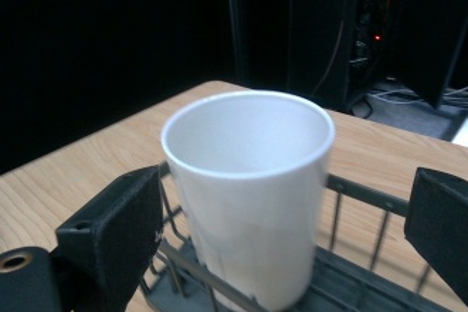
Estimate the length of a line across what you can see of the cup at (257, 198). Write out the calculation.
Actual span ≈ 6.0 cm
Endpoints: (179, 186), (319, 209)
Apparent span = sqrt((319 - 179)^2 + (209 - 186)^2) = 142 px
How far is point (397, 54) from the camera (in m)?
1.887
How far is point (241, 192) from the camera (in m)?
0.109
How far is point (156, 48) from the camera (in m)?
1.141
